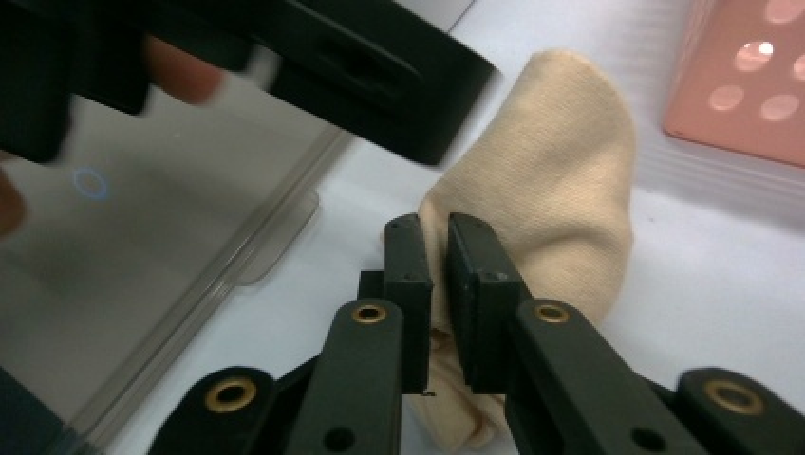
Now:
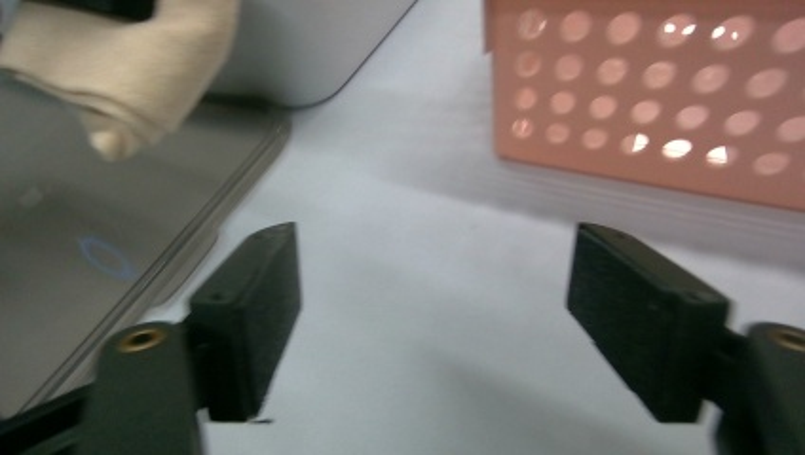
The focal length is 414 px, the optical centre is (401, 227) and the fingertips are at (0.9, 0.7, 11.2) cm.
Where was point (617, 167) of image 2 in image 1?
out of view
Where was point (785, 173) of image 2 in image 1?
out of view
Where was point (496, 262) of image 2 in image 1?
[694, 267]
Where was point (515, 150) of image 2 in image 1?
[697, 127]
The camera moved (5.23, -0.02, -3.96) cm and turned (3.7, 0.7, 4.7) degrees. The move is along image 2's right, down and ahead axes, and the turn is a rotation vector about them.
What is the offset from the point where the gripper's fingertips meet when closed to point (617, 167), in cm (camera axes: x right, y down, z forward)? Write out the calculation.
Same point in image 1: out of view, so can't triangulate
Depth ≈ 18.1 cm
Right of the camera = (x - centre x) × depth / focal length = (617 - 401) × 18.1 / 414 = 9.4 cm
Down from the camera = (y - centre y) × depth / focal length = (167 - 227) × 18.1 / 414 = -2.6 cm
Offset = (right, down, depth) - fingertips = (9.4, -2.6, 18.1) - (0.9, 0.7, 11.2) = (8.5, -3.3, 6.9) cm
If I closed now, would that point be between the fingertips? no
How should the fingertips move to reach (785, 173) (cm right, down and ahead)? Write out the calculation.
Same point in image 1: out of view, so can't triangulate
Depth ≈ 15.1 cm
Right of the camera = (x - centre x) × depth / focal length = (785 - 401) × 15.1 / 414 = 14.0 cm
Down from the camera = (y - centre y) × depth / focal length = (173 - 227) × 15.1 / 414 = -2.0 cm
Offset = (right, down, depth) - fingertips = (14.0, -2.0, 15.1) - (0.9, 0.7, 11.2) = (13.1, -2.7, 3.9) cm
If I closed now, would that point be between the fingertips? no
